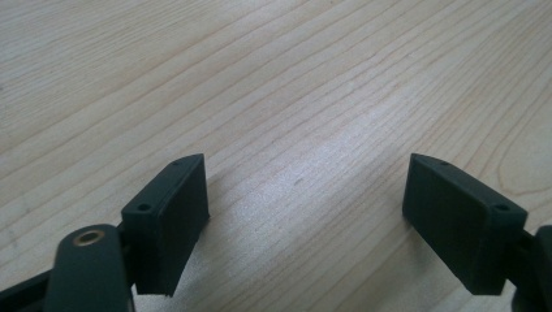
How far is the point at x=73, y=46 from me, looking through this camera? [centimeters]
Around 13.6 cm.

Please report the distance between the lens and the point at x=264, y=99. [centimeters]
Around 12.6 cm.

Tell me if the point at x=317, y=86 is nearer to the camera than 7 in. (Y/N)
Y.

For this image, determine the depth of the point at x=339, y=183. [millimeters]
Around 113 mm.

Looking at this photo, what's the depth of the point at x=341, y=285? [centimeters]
Around 10.0 cm.

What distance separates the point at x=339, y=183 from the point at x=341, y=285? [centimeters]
Around 3.7 cm.

